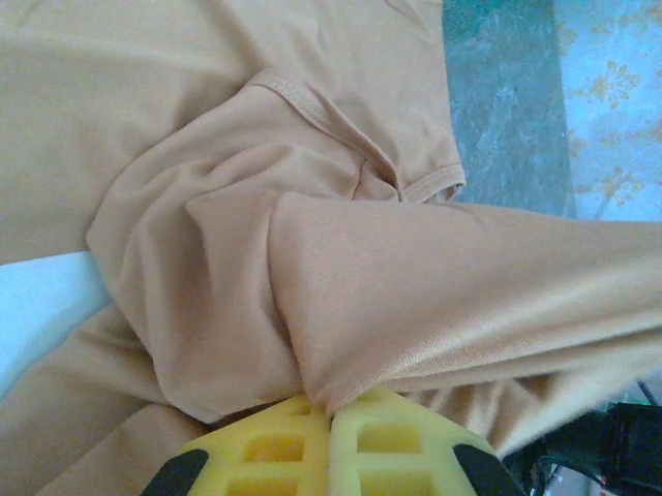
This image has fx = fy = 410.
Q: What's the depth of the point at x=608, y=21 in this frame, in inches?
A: I'd estimate 19.1 in.
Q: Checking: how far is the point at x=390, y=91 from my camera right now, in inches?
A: Approximately 9.3 in.
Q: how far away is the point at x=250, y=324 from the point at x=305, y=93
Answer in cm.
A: Roughly 11.0 cm.
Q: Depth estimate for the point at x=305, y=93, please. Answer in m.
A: About 0.168 m.
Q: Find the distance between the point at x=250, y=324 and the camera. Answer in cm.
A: The depth is 9.6 cm.
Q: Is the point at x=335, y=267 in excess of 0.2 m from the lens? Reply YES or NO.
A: NO
